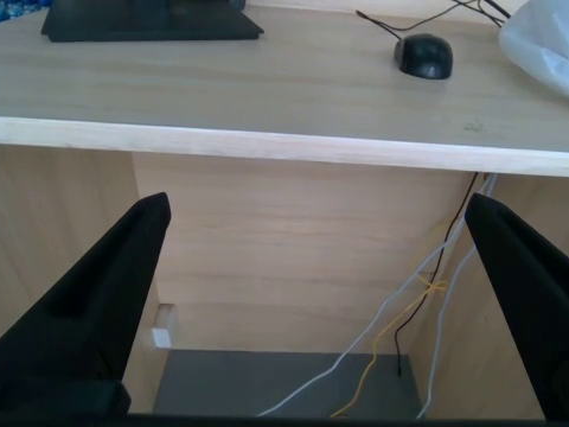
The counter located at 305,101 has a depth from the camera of 10 inches.
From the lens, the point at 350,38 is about 18 inches away.
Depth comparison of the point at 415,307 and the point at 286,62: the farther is the point at 415,307.
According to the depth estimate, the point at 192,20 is 17 inches from the camera.
